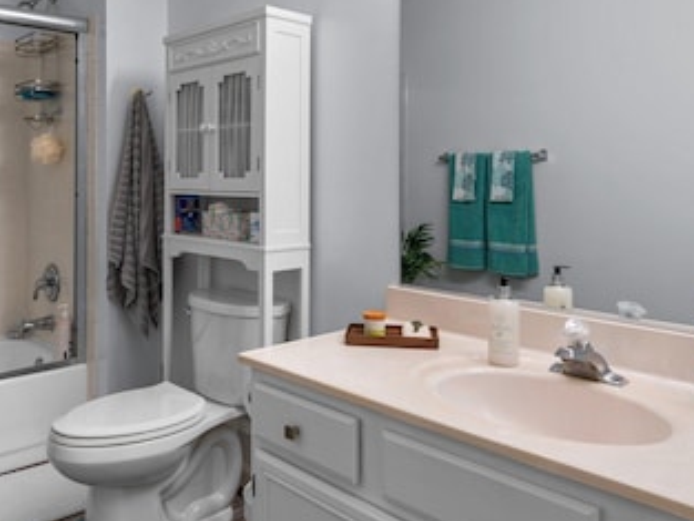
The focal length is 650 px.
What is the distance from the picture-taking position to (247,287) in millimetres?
2457

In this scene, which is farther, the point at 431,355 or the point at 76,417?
the point at 76,417

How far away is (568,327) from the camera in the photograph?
143 centimetres

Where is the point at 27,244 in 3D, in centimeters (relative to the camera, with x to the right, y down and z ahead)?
(-158, -8, 310)

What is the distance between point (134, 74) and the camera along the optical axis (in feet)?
8.61

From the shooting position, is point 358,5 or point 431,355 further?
point 358,5

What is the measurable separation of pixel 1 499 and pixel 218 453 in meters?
0.80

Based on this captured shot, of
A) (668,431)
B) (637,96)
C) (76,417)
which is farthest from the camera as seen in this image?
(76,417)

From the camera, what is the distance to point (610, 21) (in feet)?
4.69

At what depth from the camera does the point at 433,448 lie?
1181 millimetres

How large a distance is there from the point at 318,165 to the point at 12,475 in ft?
5.49

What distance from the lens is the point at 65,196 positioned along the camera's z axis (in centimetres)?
284

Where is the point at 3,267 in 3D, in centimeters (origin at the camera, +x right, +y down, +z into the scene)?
(-169, 3, 308)

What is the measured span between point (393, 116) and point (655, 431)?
3.47 ft

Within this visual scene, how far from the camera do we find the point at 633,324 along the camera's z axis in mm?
1471

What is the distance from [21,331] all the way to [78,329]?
0.48 meters

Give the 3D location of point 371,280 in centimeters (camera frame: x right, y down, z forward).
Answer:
(7, 5, 204)

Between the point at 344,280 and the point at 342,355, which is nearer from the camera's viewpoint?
the point at 342,355

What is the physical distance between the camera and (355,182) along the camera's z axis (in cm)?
204

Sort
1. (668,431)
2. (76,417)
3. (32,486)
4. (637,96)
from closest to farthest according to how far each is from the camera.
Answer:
1. (668,431)
2. (637,96)
3. (76,417)
4. (32,486)

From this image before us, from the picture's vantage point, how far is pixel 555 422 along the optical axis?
140 cm

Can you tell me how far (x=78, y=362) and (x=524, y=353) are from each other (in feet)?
6.43

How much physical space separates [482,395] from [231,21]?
1374 millimetres
